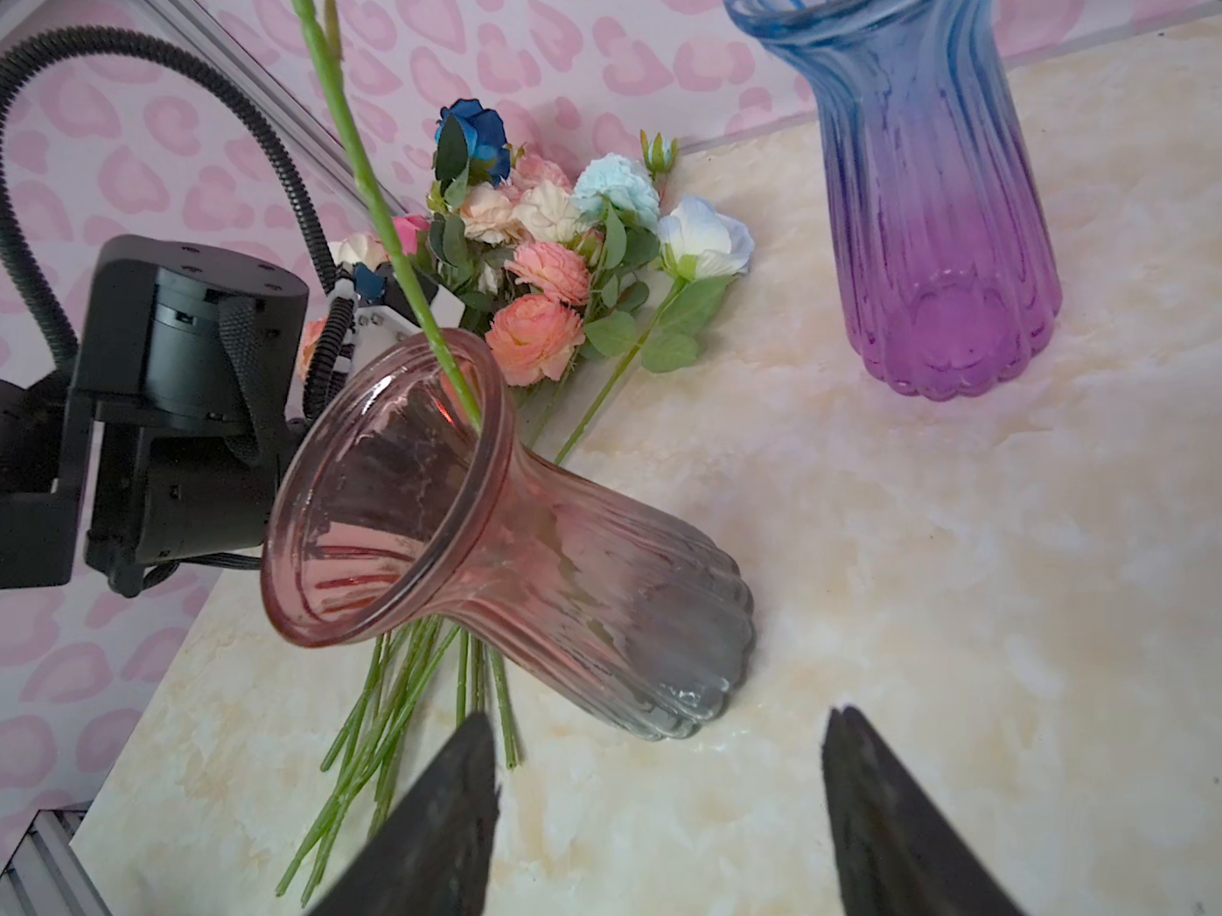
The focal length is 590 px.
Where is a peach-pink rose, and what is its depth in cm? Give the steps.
Pixel: (535, 333)
Opposite edges: (518, 299), (557, 378)
Size in pixels = sqrt((557 - 518)**2 + (378 - 299)**2) = 88 px
True size ~ 6.5 cm
Depth = focal length * true size / size in pixels = 590 * 6.5 / 88 = 43.6 cm
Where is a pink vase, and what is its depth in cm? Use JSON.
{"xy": [623, 647], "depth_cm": 24.3}
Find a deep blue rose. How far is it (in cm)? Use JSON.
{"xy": [483, 126], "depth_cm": 51.6}
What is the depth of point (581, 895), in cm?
29.7
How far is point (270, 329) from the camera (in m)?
0.238
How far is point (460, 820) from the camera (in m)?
0.076
